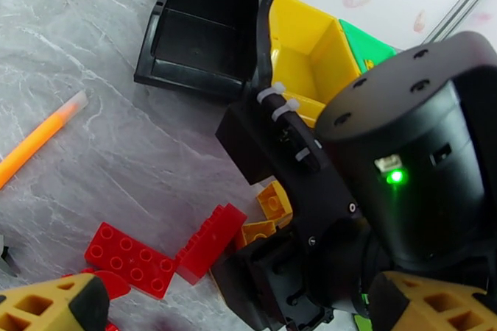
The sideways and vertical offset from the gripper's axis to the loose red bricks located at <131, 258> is 7.8 cm to the left and 7.8 cm down.
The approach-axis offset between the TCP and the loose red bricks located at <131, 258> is 7.9 cm.
